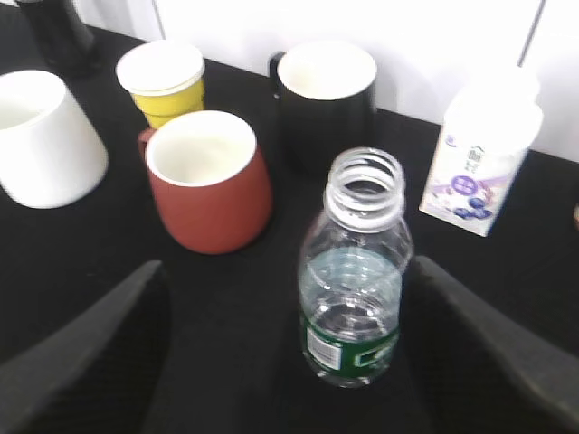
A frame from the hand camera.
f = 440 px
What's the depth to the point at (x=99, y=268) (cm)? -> It's 34.7 cm away.
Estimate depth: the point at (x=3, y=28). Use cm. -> Around 60.6 cm.
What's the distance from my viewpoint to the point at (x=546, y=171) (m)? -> That's 0.355 m.
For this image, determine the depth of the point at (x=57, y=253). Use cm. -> About 36.1 cm.
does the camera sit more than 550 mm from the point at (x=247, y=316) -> No.
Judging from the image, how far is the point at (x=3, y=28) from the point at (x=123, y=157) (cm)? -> About 35.4 cm, straight-line.
